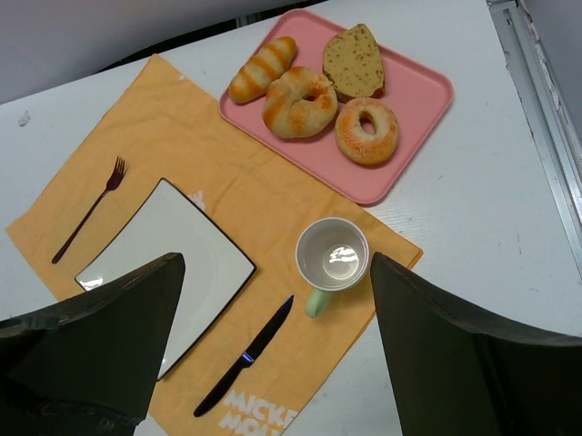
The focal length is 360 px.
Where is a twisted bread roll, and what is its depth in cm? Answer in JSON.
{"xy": [267, 65], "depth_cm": 53.5}
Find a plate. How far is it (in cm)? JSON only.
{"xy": [168, 222], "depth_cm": 54.8}
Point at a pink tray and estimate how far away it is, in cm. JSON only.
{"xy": [419, 93], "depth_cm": 50.7}
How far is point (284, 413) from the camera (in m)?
0.462
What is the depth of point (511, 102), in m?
0.478
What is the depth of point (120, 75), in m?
0.647
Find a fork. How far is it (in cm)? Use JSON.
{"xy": [114, 182], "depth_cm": 59.9}
